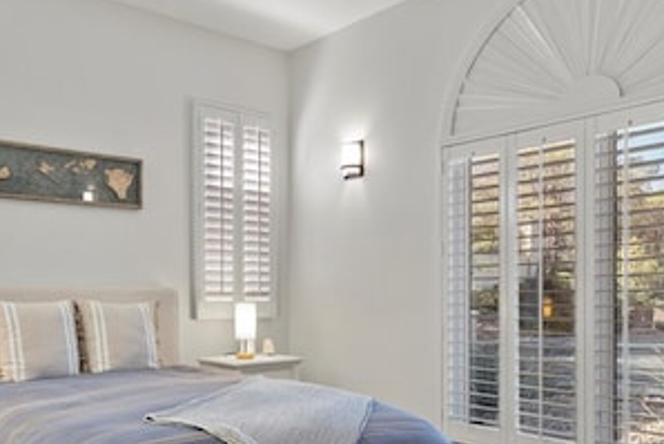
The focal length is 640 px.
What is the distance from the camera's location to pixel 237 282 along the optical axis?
4897 millimetres

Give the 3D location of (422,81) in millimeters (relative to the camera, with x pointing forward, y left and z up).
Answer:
(4669, -541, 907)

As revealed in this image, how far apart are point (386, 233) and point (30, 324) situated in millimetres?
2576

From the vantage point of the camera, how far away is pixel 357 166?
16.1ft

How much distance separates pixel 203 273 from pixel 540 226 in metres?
2.21

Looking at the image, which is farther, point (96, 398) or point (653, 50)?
point (653, 50)

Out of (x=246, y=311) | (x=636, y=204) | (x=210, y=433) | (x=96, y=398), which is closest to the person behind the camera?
(x=210, y=433)

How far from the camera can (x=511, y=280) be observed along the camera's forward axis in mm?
4090

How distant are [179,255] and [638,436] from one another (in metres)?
2.94

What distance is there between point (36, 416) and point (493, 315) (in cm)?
289

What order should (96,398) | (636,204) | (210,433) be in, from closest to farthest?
1. (210,433)
2. (96,398)
3. (636,204)

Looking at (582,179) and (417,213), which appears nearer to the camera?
(582,179)

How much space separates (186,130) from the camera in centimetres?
470

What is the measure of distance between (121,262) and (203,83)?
1535mm

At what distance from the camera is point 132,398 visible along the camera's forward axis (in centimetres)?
245

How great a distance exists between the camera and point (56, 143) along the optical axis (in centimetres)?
392

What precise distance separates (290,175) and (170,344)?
6.29 ft

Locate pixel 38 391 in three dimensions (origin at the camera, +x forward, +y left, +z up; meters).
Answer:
(2.58, 1.30, -0.75)

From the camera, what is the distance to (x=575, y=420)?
377 centimetres

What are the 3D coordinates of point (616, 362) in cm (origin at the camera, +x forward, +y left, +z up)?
(368, -143, -76)

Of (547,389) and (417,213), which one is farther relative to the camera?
(417,213)

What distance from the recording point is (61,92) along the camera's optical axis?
3982mm

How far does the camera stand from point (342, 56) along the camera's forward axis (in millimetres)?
5189
